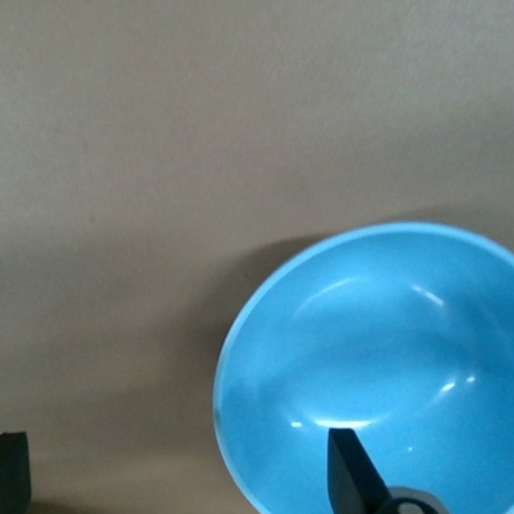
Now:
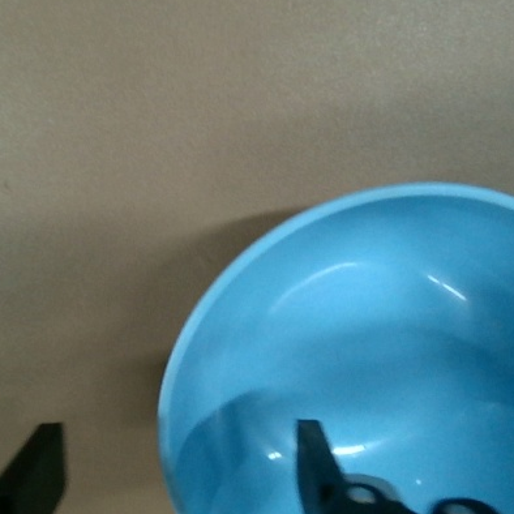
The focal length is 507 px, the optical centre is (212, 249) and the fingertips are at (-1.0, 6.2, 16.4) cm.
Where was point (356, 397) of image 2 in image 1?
[360, 382]
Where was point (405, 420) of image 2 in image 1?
[397, 401]
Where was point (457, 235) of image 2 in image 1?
[437, 259]
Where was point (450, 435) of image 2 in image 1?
[432, 411]
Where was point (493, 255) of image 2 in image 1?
[464, 274]
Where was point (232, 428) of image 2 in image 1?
[265, 402]
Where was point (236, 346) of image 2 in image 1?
[269, 342]
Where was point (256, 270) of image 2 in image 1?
[282, 283]
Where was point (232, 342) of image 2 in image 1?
[266, 339]
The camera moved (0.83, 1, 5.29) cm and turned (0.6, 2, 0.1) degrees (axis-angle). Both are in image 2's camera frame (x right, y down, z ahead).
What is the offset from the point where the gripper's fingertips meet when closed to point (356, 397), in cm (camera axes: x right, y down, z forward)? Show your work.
Match in image 1: (360, 382)
Lens distortion: small, but the point shifts too little to triangulate reliably
Depth ≈ 18.7 cm
Right of the camera = (x − centre x) × depth ÷ focal length = (356 − 212) × 18.7 ÷ 507 = 5.3 cm
Down from the camera = (y − centre y) × depth ÷ focal length = (397 − 249) × 18.7 ÷ 507 = 5.5 cm
From the fingertips = (right, down, depth) − fingertips = (5.3, 5.5, 18.7) − (-1.0, 6.2, 16.4) = (6.3, -0.7, 2.3) cm
Between the fingers? no
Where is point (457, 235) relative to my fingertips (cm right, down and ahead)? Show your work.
Match in image 1: (437, 259)
Lens distortion: small
Corrected for the turn = (437, 259) rotated by (-0.6, -2, -0.1) degrees = (416, 264)
Parallax in x = 416 − 457 = -41 px
Pixels from centre = 416 − 212 = 204 px
Depth = (focal length × move right − pixels from centre × move ahead) ÷ parallax = (507 × 0.83 − 204 × 5.29) ÷ (-41) = (420.81 − 1079.16) ÷ (-41) = -658.35 ÷ (-41) = 16.1 cm
Right of the camera = (x − centre x) × depth ÷ focal length = (457 − 212) × 16.1 ÷ 507 = 7.8 cm
Down from the camera = (y − centre y) × depth ÷ focal length = (235 − 249) × 16.1 ÷ 507 = -0.4 cm
From the fingertips = (right, down, depth) − fingertips = (7.8, -0.4, 16.1) − (-1.0, 6.2, 16.4) = (8.8, -6.6, -0.3) cm
Between the fingers? no
